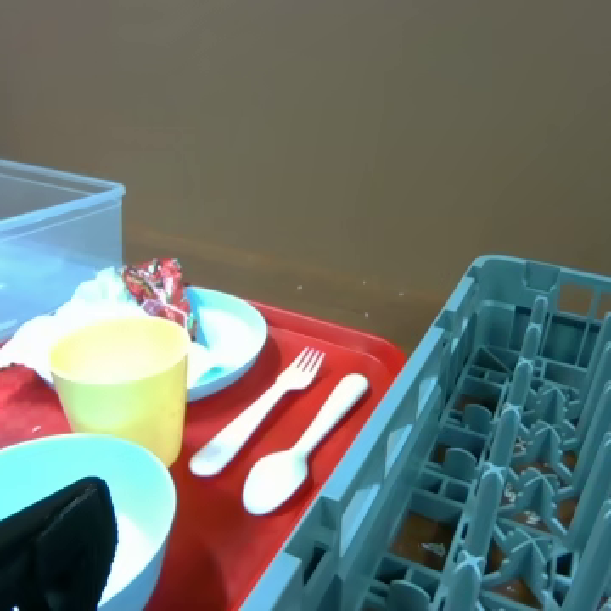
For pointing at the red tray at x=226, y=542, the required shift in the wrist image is down.
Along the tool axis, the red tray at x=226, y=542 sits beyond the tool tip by 5.8 inches.
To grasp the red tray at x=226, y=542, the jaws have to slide left.
